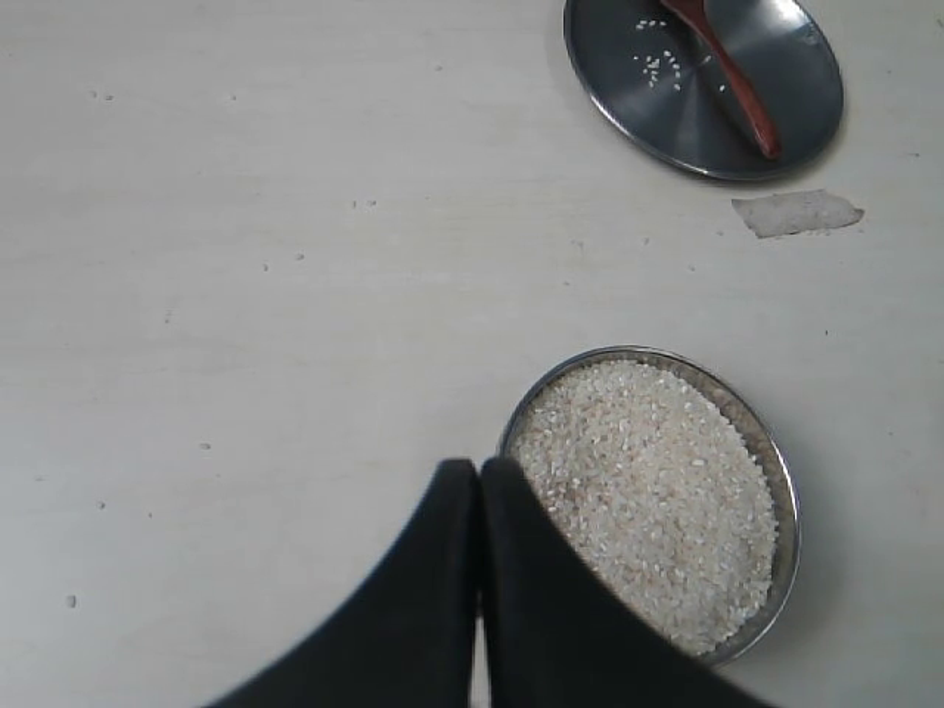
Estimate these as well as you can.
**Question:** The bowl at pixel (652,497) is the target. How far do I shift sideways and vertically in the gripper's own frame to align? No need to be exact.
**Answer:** Move 8 centimetres right and 12 centimetres down.

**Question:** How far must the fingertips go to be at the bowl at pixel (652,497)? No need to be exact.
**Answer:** The gap is 24 centimetres.

